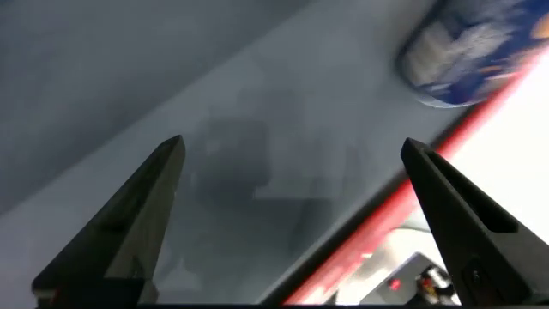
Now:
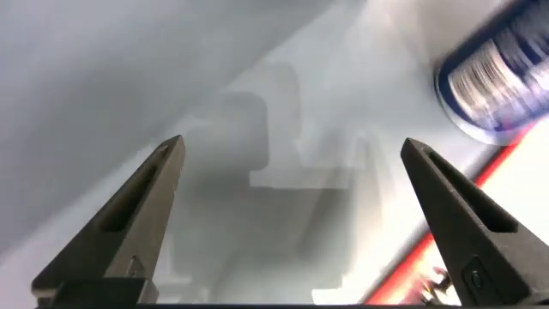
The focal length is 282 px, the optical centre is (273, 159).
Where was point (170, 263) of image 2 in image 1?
[194, 191]
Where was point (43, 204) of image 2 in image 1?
[87, 142]
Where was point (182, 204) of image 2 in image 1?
[205, 144]
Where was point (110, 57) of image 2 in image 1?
[145, 25]
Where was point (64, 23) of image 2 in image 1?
out of view
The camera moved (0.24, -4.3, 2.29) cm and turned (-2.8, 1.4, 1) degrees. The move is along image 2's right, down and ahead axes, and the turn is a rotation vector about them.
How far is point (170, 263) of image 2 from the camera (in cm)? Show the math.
Match in image 1: (194, 191)
Lens distortion: small
Corrected for the turn = (194, 191) rotated by (2.8, -1.4, -1) degrees = (187, 179)
Shift in y = 179 - 263 = -84 px
Pixels from centre = 179 - 159 = 20 px
Depth = (focal length * move down - pixels from centre * move ahead) / shift = (282 * (-4.3) - 20 * 2.29) / (-84) = (-1212.6 - 45.8) / (-84) = -1258.4 / (-84) = 15.0 cm
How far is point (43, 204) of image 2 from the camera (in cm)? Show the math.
Match in image 1: (87, 142)
Lens distortion: small
Corrected for the turn = (87, 142) rotated by (2.8, -1.4, -1) degrees = (76, 131)
Shift in y = 131 - 204 = -73 px
Pixels from centre = 131 - 159 = -28 px
Depth = (focal length * move down - pixels from centre * move ahead) / shift = (282 * (-4.3) - (-28) * 2.29) / (-73) = (-1212.6 - (-64.12)) / (-73) = -1148.48 / (-73) = 15.7 cm
